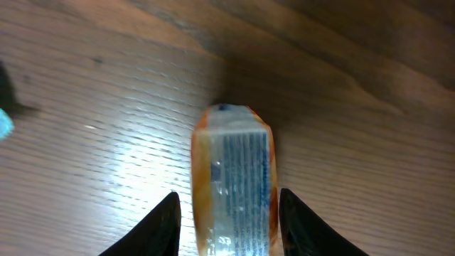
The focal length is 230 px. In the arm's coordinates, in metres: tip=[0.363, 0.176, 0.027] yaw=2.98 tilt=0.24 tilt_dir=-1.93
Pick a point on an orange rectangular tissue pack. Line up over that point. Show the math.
Orange rectangular tissue pack: pixel (234, 181)
Where the gripper would land: (224, 211)
Gap right in the image ≈ 0.003 m
Gap up in the image ≈ 0.020 m
Image right, in the arm's axes = (cos(yaw), sin(yaw)) = (cos(2.98), sin(2.98)) = (-0.987, 0.161)
Image up, in the arm's axes = (-sin(yaw), cos(yaw)) = (-0.161, -0.987)
Move = gap right * image right + gap up * image up = 0.003 * (-0.987, 0.161) + 0.020 * (-0.161, -0.987) = (-0.006, -0.019) m
New position = tip + move = (0.363, 0.176) + (-0.006, -0.019) = (0.357, 0.157) m
Distance to move = sqrt((-0.006)^2 + (-0.019)^2) = 0.01992 m
Lined up already (within 0.02 m)? 0.01992 < 0.02, so yes
